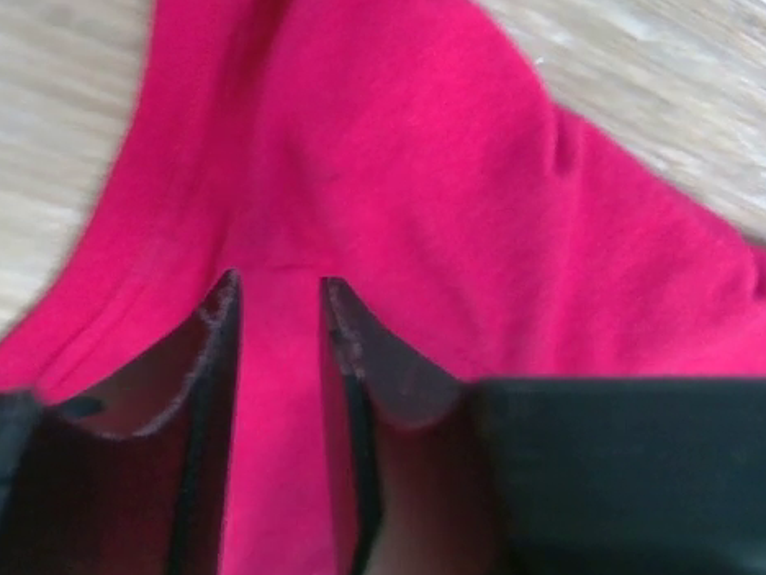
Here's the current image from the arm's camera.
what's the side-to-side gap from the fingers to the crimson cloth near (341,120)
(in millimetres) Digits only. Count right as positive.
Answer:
15
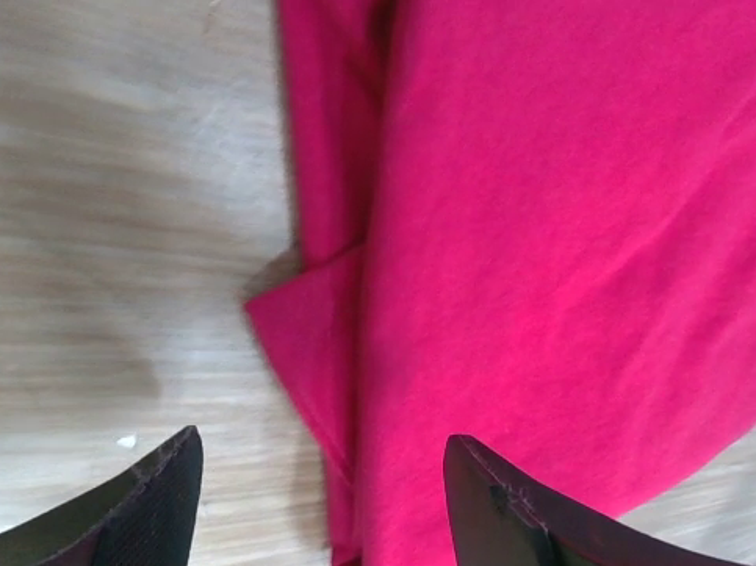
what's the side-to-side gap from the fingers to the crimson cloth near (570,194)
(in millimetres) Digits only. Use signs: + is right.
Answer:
66
